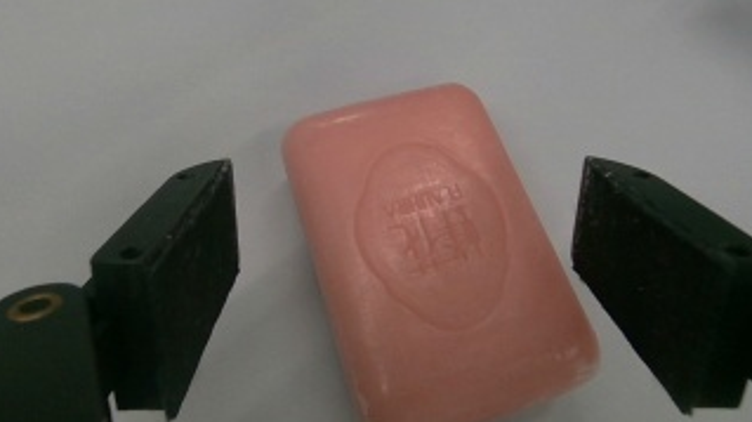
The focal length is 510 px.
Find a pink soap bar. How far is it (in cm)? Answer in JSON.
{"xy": [465, 340], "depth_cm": 10.2}
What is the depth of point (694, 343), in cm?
7.0
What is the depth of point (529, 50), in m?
0.168
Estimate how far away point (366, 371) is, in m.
0.101
